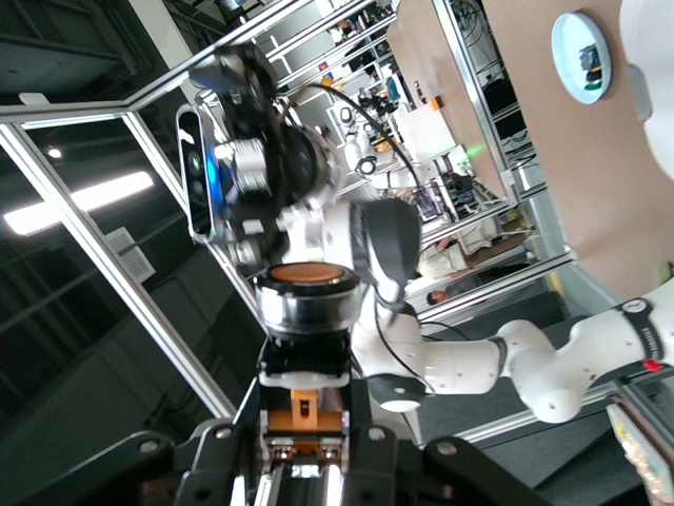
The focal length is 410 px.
<question>For the surface at x=625, y=254 and the surface at x=338, y=368, whose distance to the camera is larger?
A: the surface at x=625, y=254
B: the surface at x=338, y=368</question>
<answer>A: the surface at x=625, y=254</answer>
<question>For the surface at x=552, y=120 and the surface at x=218, y=160, whose distance to the camera is larger?
A: the surface at x=218, y=160
B: the surface at x=552, y=120</question>
<answer>B: the surface at x=552, y=120</answer>
<question>For the surface at x=538, y=152 and the surface at x=304, y=439, whose distance to the camera is larger?
A: the surface at x=538, y=152
B: the surface at x=304, y=439</question>
<answer>A: the surface at x=538, y=152</answer>
<question>Is the surface at x=279, y=393 less than 5cm out from the lens?
A: No
B: Yes</question>
<answer>A: No</answer>
